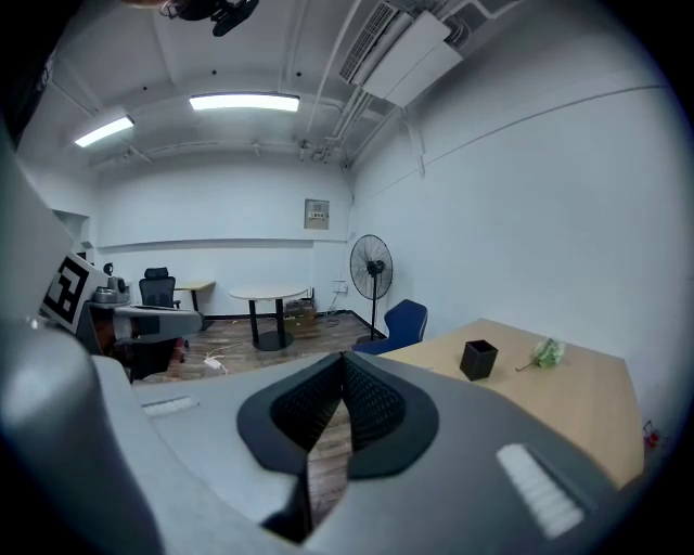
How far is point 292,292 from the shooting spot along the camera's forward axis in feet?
6.278

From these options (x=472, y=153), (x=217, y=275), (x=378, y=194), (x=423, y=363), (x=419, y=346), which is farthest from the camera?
(x=217, y=275)

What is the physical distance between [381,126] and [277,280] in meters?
3.136

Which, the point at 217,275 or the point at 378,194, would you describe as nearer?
the point at 378,194

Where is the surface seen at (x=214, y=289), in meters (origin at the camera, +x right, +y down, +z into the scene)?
(-2.414, 0.329, 2.584)

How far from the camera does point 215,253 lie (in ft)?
8.296

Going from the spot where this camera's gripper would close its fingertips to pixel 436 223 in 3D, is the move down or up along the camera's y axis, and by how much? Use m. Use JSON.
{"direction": "up", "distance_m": 0.522}

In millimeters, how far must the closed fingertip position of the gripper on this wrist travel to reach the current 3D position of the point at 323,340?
2397

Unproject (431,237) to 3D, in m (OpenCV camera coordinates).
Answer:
(0.869, -0.343, 1.503)

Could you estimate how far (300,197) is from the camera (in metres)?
2.925

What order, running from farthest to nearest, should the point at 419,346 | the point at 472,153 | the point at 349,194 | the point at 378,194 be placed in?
the point at 349,194
the point at 378,194
the point at 472,153
the point at 419,346

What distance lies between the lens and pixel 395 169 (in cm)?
193.6

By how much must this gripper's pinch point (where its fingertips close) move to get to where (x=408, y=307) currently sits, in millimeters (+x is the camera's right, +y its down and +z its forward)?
(552, 243, 1210)

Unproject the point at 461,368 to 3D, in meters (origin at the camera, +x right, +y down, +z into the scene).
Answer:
(0.477, 0.389, 0.526)

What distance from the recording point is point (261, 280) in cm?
288.7

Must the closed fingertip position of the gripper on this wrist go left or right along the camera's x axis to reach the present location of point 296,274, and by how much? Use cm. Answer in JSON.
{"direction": "left", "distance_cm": 90.6}

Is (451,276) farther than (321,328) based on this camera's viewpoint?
No

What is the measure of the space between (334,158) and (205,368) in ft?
13.087

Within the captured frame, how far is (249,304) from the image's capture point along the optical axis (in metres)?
2.008

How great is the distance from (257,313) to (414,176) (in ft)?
11.088

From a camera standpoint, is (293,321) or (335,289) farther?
(335,289)

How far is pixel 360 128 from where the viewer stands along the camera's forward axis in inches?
85.34

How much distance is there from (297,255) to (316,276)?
56.1 centimetres

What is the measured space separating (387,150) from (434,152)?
0.934 m

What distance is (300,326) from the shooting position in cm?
273.9

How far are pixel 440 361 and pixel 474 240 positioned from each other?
1007 millimetres

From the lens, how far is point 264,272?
9.457 ft
